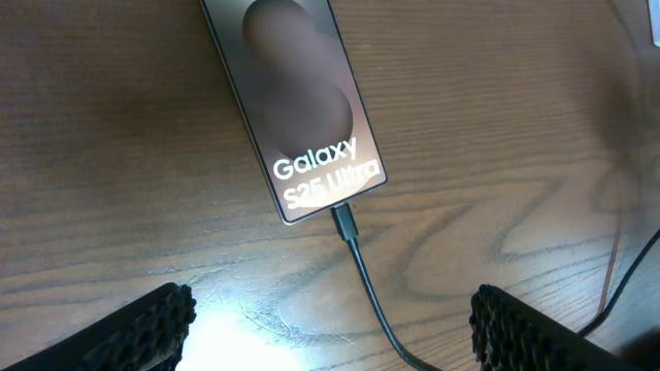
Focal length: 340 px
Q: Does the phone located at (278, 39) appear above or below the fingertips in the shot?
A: In the shot, the phone located at (278, 39) is above the fingertips.
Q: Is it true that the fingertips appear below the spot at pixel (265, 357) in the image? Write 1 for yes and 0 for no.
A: 0.
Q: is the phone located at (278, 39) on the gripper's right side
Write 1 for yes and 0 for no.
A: 0
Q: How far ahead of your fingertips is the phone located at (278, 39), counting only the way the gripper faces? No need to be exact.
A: That'd be 0.15 m.
